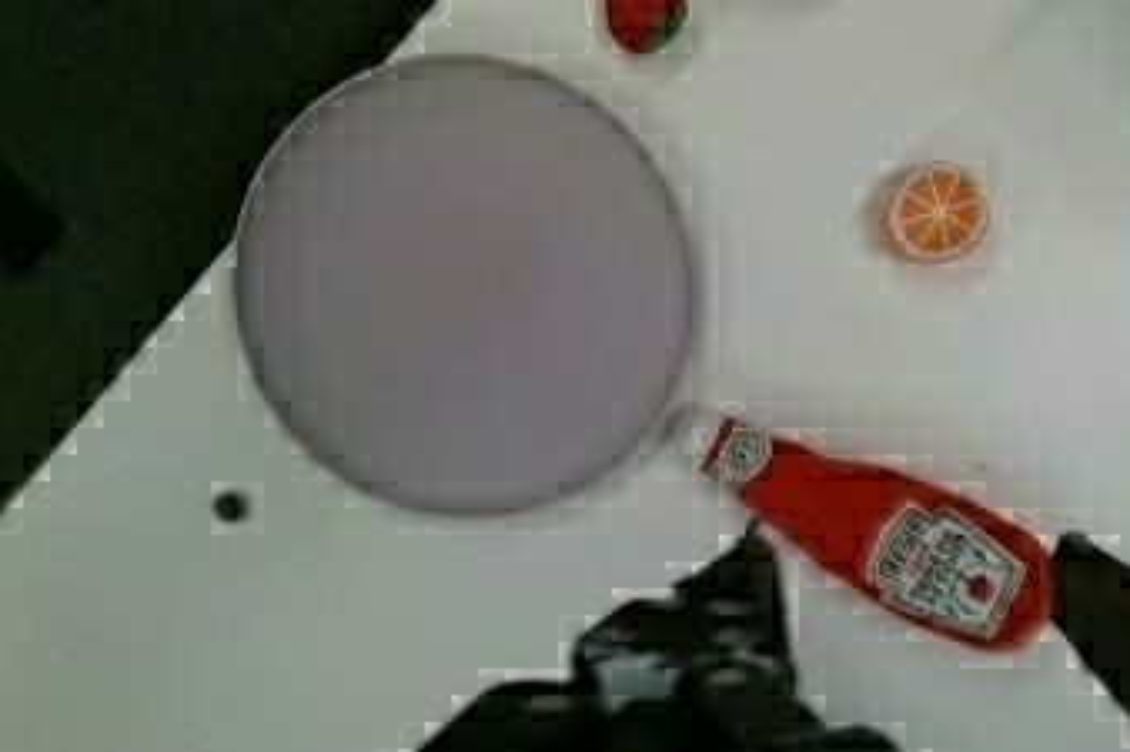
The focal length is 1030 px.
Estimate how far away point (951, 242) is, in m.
0.581
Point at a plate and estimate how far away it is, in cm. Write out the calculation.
Position in the image: (463, 282)
Opposite edges: (235, 284), (693, 284)
Apparent size = 693 - 235 = 458 px
Real size: about 24.3 cm
Distance = focal length * real size / apparent size = 1030 * 24.3 / 458 = 54.6 cm
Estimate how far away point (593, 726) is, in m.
0.102
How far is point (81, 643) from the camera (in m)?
0.561
